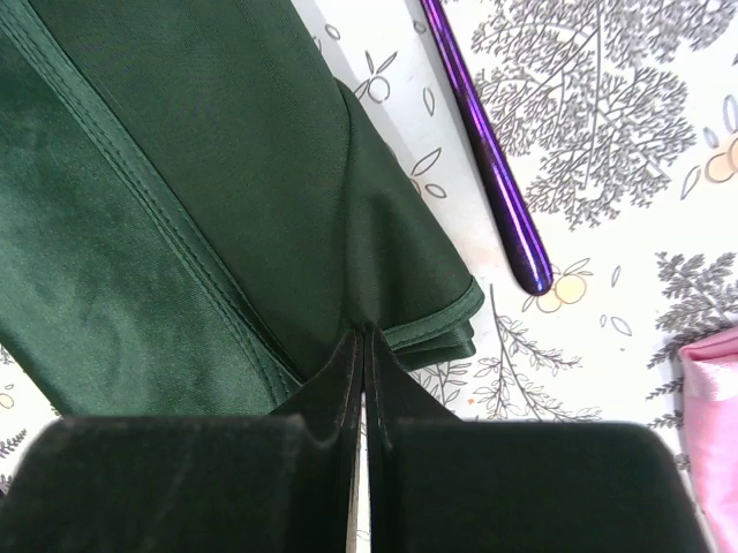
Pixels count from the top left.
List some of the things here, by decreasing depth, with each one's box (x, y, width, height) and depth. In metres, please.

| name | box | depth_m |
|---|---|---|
| purple metallic stick | [420, 0, 134, 295] | 0.140 |
| pink cloth | [679, 327, 59, 226] | 0.134 |

